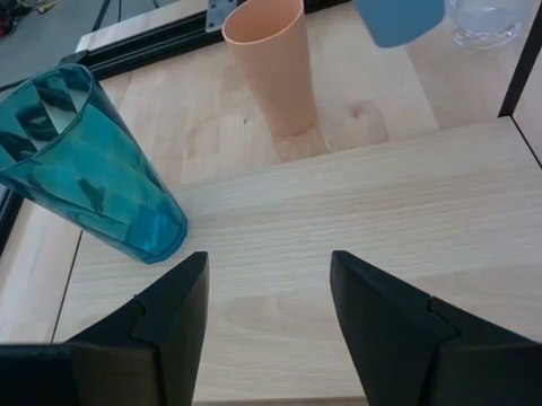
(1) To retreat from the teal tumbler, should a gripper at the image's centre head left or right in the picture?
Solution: right
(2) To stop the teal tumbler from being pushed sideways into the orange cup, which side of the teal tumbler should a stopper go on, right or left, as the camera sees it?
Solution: right
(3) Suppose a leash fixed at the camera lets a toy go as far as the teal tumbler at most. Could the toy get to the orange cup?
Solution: no
